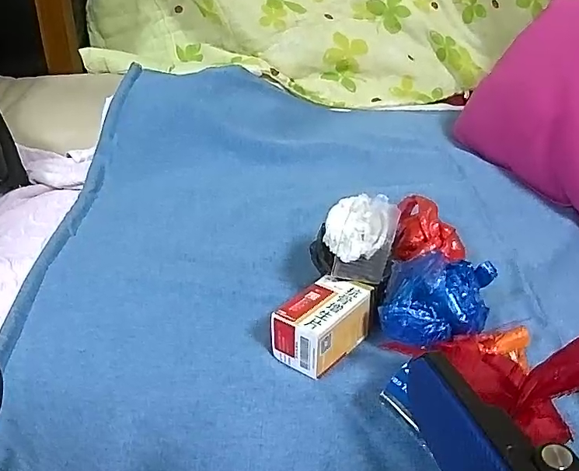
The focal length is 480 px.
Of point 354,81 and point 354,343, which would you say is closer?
point 354,343

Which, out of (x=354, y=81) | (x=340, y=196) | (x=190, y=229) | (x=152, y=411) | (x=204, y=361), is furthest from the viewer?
(x=354, y=81)

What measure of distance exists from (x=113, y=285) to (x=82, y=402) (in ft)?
0.47

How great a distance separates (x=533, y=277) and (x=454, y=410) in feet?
1.43

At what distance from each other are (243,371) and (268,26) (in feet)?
2.51

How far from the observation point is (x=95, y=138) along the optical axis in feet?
2.33

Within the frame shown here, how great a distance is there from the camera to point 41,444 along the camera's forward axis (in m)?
0.31

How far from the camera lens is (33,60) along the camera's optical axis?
2.984 ft

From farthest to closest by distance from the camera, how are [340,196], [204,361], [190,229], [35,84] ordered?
[35,84] > [340,196] > [190,229] > [204,361]

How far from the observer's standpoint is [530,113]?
58.4 centimetres

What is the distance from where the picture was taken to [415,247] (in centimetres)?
45.0

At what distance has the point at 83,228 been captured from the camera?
1.772 ft

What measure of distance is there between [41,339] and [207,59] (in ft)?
2.49

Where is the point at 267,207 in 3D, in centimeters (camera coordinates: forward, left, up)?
(57.4, 2.6, 3.3)

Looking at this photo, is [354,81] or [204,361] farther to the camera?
[354,81]

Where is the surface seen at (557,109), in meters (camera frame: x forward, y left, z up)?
(0.542, -0.360, 0.156)

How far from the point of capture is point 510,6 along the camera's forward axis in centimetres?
85.4

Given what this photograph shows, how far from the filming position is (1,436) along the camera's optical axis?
0.31 m

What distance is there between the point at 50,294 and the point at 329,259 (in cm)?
28.2

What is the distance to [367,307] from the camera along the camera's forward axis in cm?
39.6

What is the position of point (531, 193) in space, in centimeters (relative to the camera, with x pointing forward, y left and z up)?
(60.1, -33.8, 5.4)

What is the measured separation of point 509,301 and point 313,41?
0.70 meters

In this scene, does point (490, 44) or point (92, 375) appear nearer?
point (92, 375)
